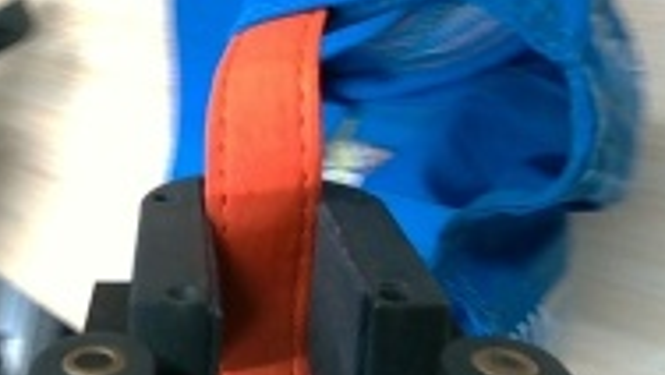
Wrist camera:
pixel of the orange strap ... (259,104)
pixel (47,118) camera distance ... 41.0cm
